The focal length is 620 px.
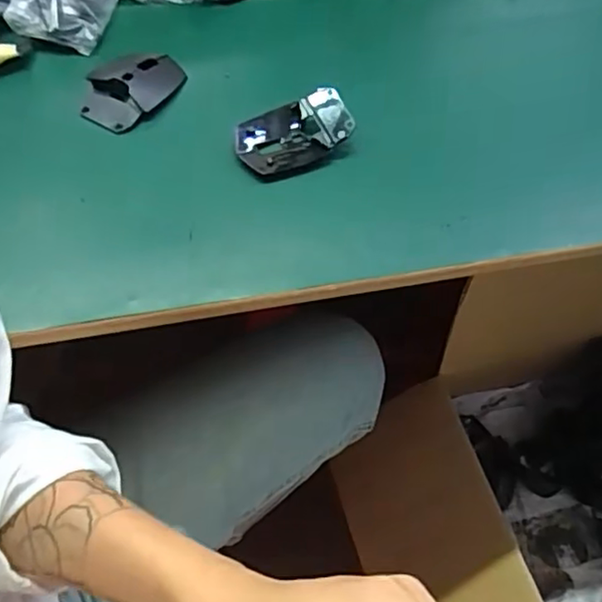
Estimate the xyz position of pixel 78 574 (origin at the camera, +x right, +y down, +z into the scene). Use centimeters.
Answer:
(-10.9, 13.3, 30.1)

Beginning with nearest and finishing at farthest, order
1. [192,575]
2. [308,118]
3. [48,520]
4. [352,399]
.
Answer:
[192,575]
[48,520]
[308,118]
[352,399]

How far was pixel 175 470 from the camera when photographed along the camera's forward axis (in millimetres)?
500

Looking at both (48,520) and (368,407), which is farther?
(368,407)

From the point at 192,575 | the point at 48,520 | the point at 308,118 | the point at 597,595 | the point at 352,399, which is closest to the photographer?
the point at 192,575

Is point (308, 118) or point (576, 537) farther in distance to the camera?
point (576, 537)

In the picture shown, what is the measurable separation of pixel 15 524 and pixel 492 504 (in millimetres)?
513

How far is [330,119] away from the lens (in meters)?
0.44

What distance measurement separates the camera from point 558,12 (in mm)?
593

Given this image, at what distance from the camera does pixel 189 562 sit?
27.2 cm

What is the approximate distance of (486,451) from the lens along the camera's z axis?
791 millimetres

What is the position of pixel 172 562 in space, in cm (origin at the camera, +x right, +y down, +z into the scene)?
(-5.6, 11.5, 27.2)

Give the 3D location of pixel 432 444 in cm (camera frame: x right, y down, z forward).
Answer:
(15.3, 16.7, 71.7)

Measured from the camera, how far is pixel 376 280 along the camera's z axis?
394 mm

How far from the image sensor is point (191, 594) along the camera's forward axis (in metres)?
0.25

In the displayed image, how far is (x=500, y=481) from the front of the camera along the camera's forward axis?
758mm

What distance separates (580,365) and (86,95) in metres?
0.71

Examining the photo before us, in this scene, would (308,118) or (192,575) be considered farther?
(308,118)

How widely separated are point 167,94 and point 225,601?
0.35m

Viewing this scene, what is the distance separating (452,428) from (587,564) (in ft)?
0.79

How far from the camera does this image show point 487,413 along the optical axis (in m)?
0.84

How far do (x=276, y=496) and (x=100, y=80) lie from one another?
377 millimetres

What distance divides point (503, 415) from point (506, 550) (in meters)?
0.23
